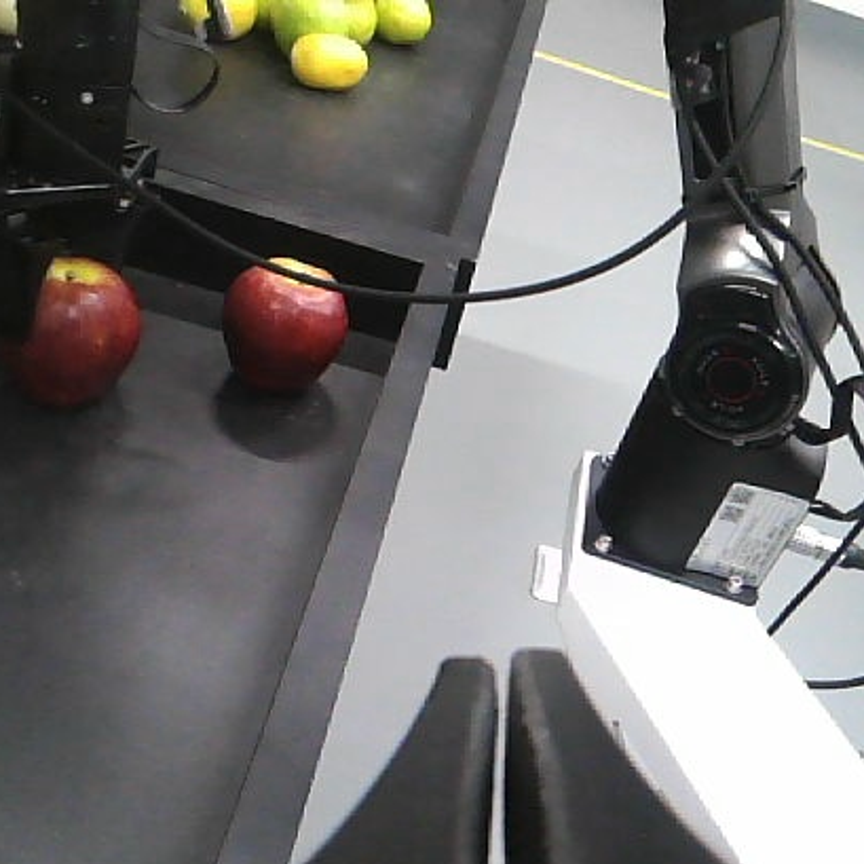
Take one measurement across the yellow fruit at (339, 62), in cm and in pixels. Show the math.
True size ≈ 7.7 cm
Endpoints: (290, 62), (366, 62)
Size in the image = 366 − 290 = 76 px
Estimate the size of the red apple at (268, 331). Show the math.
True size ≈ 7.2 cm
Endpoints: (223, 316), (336, 353)
Size in the image = √((336 − 223)² + (353 − 316)²) = 119 px
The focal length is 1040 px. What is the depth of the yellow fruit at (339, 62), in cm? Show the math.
Depth = focal length × true size ÷ size in the image = 1040 × 7.7 ÷ 76 = 105.4 cm
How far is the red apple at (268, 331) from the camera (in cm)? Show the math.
Depth = focal length × true size ÷ size in the image = 1040 × 7.2 ÷ 119 = 62.9 cm
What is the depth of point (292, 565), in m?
0.577
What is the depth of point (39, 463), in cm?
58.5
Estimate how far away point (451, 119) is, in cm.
112.6
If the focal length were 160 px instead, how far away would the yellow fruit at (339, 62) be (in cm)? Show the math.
Depth = focal length × true size ÷ size in the image = 160 × 7.7 ÷ 76 = 16.2 cm
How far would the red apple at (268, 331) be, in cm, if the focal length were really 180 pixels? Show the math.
Depth = focal length × true size ÷ size in the image = 180 × 7.2 ÷ 119 = 10.9 cm
